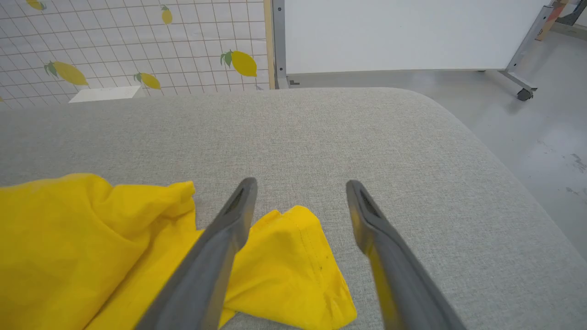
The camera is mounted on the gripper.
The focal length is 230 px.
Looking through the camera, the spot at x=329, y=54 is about 92.4 centimeters away.
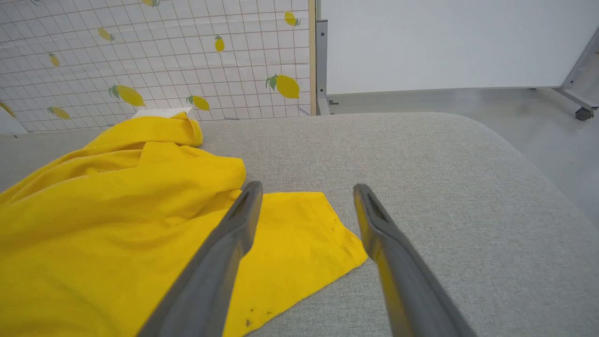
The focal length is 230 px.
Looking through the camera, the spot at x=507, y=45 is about 85.9 centimeters away.
